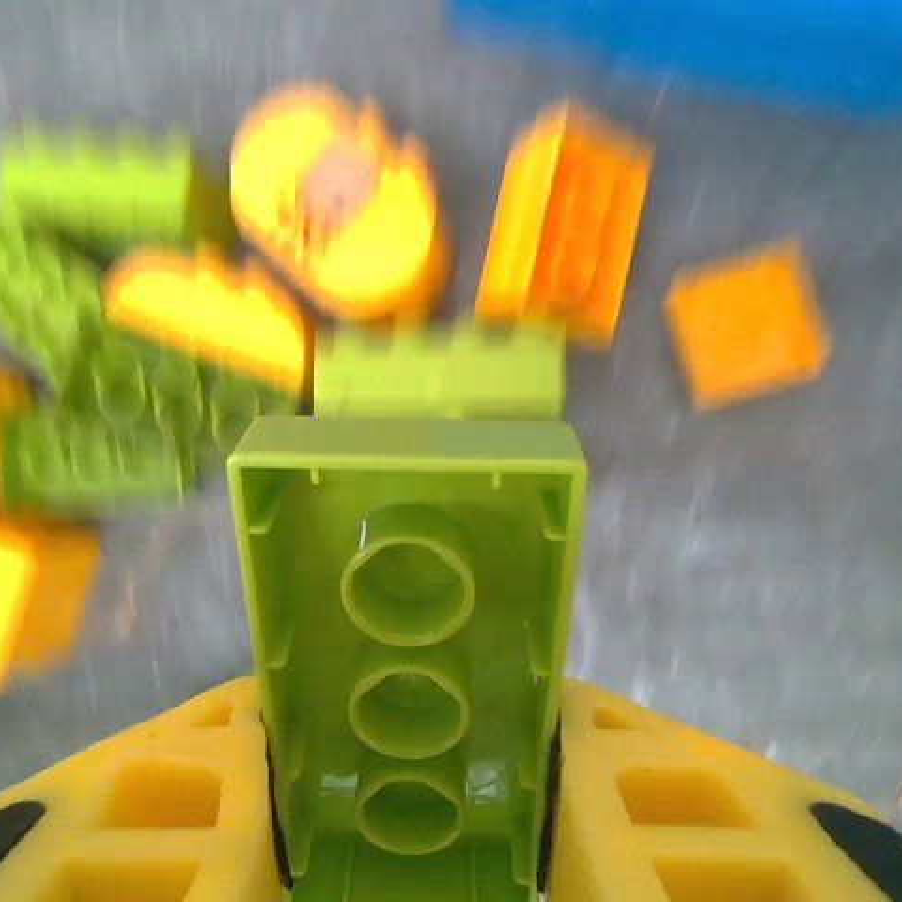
1. Someone behind the camera has a finger on the olive-green lego @ (32, 292). Should I tell them to slide it right or left to reach the green lego @ (408, 545)? Return JSON.
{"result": "right"}
2. Discarding the one that sits lower in the picture, which of the green lego @ (408, 545) or the olive-green lego @ (32, 292) is kept? Return JSON.
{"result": "the olive-green lego"}
3. Sliding the olive-green lego @ (32, 292) away from the green lego @ (408, 545)? Push it left or right, as the camera sees it? Return JSON.
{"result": "left"}
